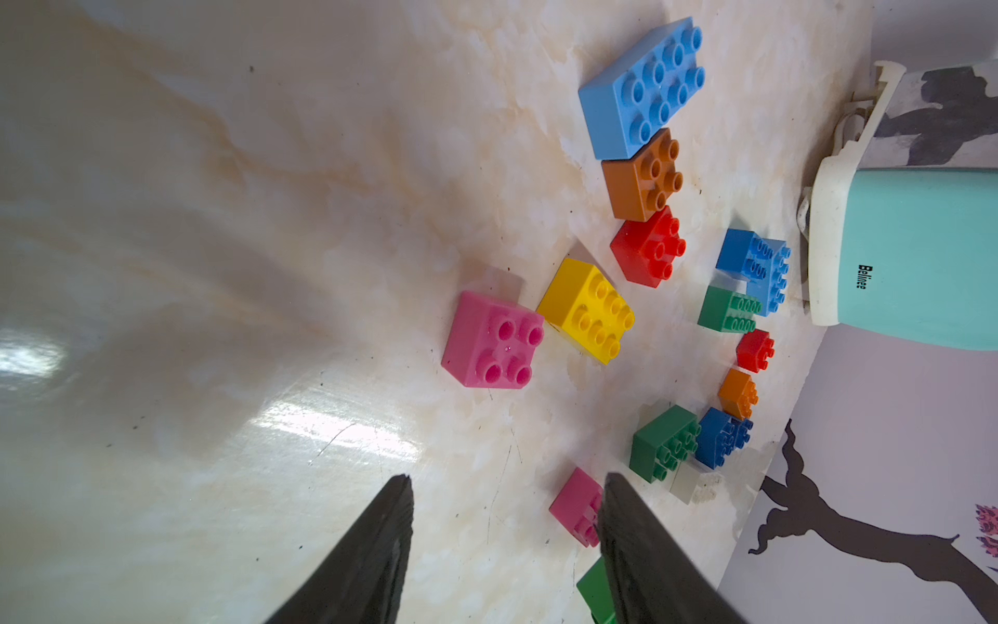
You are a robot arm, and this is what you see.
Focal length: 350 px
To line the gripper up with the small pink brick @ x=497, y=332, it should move 0.2 centimeters left and 2.2 centimeters up.
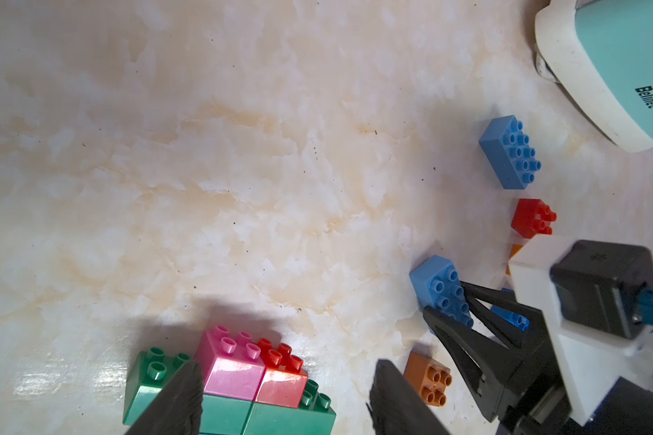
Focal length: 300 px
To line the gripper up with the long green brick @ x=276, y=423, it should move 0.4 centimeters left and 9.7 centimeters down.
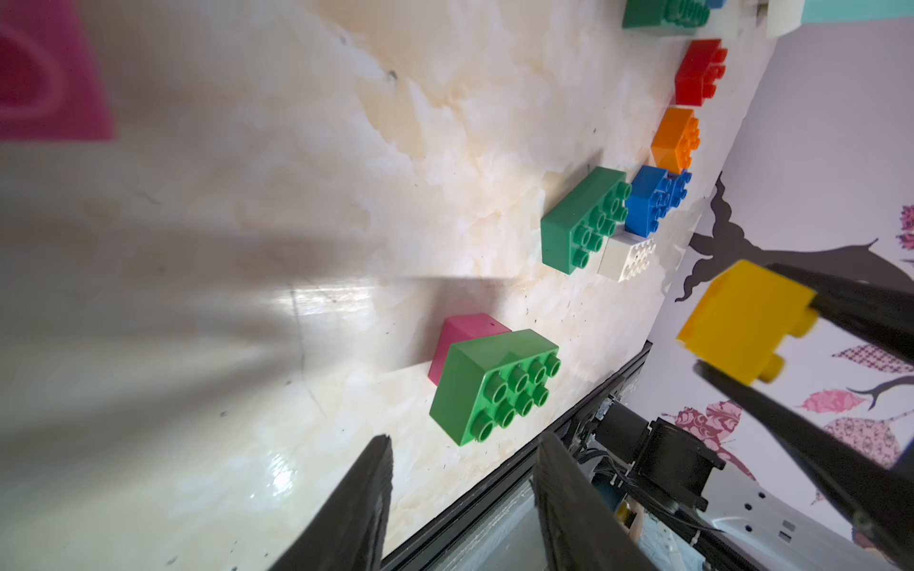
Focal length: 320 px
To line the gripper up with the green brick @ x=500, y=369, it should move 1.5 centimeters right and 0.4 centimeters up.
